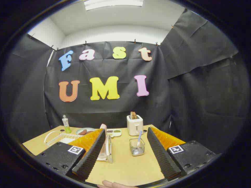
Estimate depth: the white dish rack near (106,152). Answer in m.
0.29 m from the camera.
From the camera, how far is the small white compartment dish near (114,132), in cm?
It's 70 cm away.
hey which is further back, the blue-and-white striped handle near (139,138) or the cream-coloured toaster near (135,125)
The cream-coloured toaster, it's more distant.
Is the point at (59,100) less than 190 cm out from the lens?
yes
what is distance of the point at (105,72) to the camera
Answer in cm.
It's 101 cm away.
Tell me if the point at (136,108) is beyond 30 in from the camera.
yes
